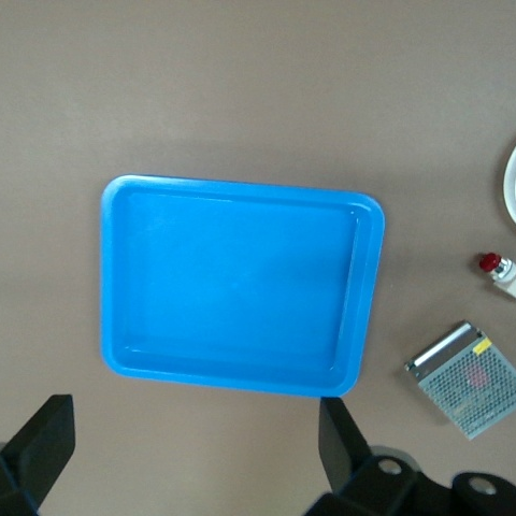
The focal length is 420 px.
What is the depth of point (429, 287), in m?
0.53
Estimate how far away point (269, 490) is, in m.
0.62
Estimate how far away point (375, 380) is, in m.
0.56
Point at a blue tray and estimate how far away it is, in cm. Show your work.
Position in the image: (117, 269)
Opposite edges: (100, 274), (372, 298)
Apparent span = sqrt((372 - 100)^2 + (298 - 274)^2) = 273 px
True span: about 33.8 cm
Depth = focal length * true span / apparent span = 420 * 33.8 / 273 = 52.0 cm
